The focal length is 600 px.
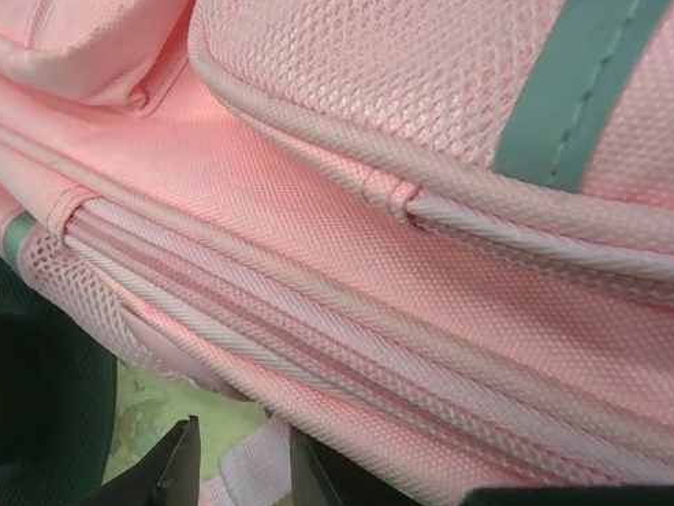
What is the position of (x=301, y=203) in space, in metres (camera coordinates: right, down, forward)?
(-0.007, -0.009, 0.104)

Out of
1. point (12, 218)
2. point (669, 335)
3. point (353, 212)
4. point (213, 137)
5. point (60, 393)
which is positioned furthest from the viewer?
point (60, 393)

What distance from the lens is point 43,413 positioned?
0.27m

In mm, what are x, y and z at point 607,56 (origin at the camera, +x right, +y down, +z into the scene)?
(30, -22, 72)

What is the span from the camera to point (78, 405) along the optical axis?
0.26m

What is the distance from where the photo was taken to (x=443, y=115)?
79 mm

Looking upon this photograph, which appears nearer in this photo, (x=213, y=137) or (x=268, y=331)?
(x=268, y=331)

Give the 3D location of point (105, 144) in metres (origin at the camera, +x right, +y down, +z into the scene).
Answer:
(-0.054, -0.026, 0.134)

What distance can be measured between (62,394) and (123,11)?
200 millimetres

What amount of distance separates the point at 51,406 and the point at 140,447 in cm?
7.0

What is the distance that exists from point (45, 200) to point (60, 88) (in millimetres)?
28

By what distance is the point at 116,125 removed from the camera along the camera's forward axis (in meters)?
0.14

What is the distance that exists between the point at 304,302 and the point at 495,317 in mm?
30

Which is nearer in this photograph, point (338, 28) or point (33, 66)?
point (338, 28)

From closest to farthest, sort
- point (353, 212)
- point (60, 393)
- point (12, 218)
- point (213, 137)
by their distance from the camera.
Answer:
point (353, 212) < point (213, 137) < point (12, 218) < point (60, 393)

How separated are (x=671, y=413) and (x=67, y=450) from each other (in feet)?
0.82

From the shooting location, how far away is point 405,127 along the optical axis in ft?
0.27

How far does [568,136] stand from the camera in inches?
2.89

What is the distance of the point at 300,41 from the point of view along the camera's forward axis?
0.09 meters

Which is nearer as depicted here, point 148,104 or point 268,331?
point 268,331

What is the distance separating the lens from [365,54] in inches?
3.40

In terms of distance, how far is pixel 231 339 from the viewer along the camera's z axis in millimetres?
106

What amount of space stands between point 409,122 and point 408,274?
0.02 meters
